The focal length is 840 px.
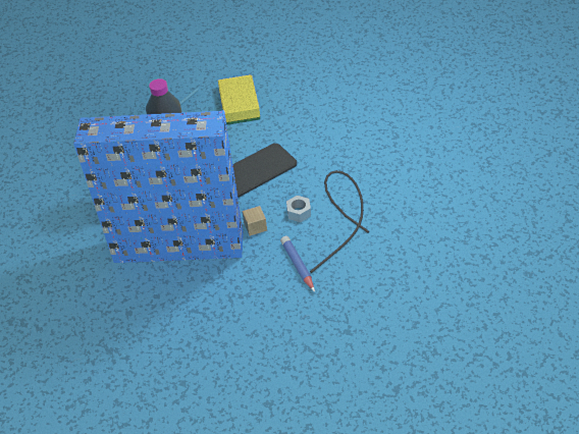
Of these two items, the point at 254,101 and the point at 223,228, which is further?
the point at 254,101

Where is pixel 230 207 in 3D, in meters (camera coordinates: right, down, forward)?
(-0.089, -0.015, 1.280)

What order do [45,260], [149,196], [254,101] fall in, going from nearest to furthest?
[149,196] < [45,260] < [254,101]

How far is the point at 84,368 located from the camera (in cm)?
124.3

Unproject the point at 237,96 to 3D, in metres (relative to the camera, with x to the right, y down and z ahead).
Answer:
(-0.099, -0.229, 1.600)

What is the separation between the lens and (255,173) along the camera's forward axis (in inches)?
58.53

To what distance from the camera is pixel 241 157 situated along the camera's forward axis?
1529 mm

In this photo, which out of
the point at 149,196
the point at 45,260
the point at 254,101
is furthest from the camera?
the point at 254,101

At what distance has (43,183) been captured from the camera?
151.5 centimetres

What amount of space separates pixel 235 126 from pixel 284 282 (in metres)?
0.388

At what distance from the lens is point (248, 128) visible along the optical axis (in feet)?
5.187

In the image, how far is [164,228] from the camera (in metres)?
1.315

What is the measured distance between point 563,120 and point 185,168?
73.3 cm

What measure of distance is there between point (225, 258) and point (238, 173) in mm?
188

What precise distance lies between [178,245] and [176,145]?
216 millimetres

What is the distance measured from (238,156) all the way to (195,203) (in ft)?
0.912

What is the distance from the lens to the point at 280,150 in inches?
59.98

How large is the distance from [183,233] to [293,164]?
0.890 ft

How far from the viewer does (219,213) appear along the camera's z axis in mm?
1290

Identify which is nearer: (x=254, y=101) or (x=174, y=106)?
(x=174, y=106)

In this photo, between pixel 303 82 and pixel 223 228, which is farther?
pixel 303 82

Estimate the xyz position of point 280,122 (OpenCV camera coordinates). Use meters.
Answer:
(-0.016, -0.177, 1.587)

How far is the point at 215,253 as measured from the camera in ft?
4.459
